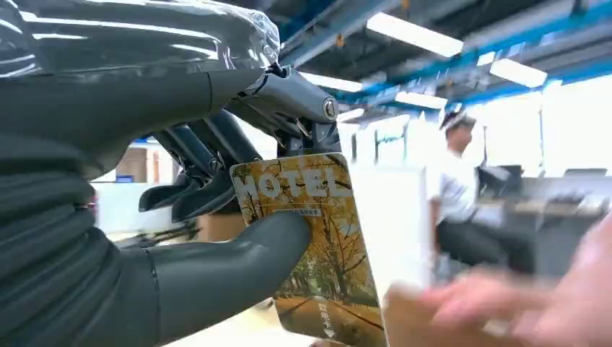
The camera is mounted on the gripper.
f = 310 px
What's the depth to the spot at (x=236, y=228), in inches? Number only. 41.3
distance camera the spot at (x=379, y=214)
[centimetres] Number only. 51.5
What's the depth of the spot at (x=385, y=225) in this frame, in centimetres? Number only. 51.9
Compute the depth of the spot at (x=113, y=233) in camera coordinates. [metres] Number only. 1.356
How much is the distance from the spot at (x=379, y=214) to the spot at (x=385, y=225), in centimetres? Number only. 2.3
